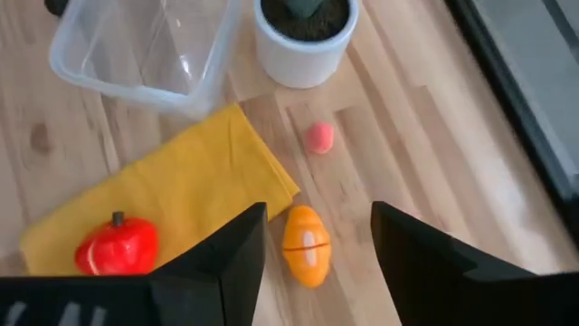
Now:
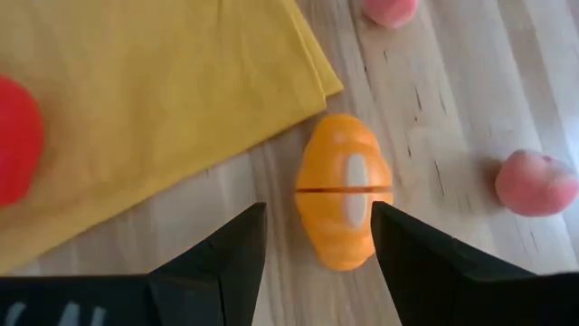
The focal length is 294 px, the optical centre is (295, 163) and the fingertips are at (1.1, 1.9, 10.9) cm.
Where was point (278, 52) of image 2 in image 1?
[263, 177]
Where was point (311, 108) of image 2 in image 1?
[285, 205]
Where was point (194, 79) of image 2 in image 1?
[222, 199]
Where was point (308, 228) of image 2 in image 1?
[292, 268]
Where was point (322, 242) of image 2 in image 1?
[299, 274]
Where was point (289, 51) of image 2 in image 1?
[269, 176]
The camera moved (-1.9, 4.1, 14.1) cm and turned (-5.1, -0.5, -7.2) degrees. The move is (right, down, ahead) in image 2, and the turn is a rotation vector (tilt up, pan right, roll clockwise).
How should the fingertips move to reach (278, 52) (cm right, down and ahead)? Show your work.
Match in image 1: (263, 177)
Lens distortion: small
Without the rotation = (263, 177) rotated by (5.1, 0.5, 7.2) degrees = (266, 147)
Disparity in y = 147 - 52 = 95 px
Pixels from centre = 147 - 163 = -16 px
Depth = (focal length * move down - pixels from centre * move ahead) / disparity = (294 * 4.1 - (-16) * 14.1) / 95 = (1205.4 - (-225.6)) / 95 = 1431 / 95 = 15.1 cm
Right of the camera = (x - centre x) * depth / focal length = (278 - 295) * 15.1 / 294 = -0.9 cm
Down from the camera = (y - centre y) * depth / focal length = (52 - 163) * 15.1 / 294 = -5.7 cm
Offset = (right, down, depth) - fingertips = (-0.9, -5.7, 15.1) - (1.1, 1.9, 10.9) = (-2.0, -7.6, 4.2) cm
Between the fingers? no
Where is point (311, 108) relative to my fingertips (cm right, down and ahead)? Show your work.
Match in image 1: (285, 205)
Lens distortion: small
Without the rotation = (285, 205) rotated by (5.1, 0.5, 7.2) degrees = (284, 177)
Disparity in y = 177 - 108 = 69 px
Pixels from centre = 177 - 163 = 14 px
Depth = (focal length * move down - pixels from centre * move ahead) / disparity = (294 * 4.1 - 14 * 14.1) / 69 = (1205.4 - 197.4) / 69 = 1008 / 69 = 14.6 cm
Right of the camera = (x - centre x) * depth / focal length = (311 - 295) * 14.6 / 294 = 0.8 cm
Down from the camera = (y - centre y) * depth / focal length = (108 - 163) * 14.6 / 294 = -2.7 cm
Offset = (right, down, depth) - fingertips = (0.8, -2.7, 14.6) - (1.1, 1.9, 10.9) = (-0.3, -4.6, 3.7) cm
Between the fingers? no
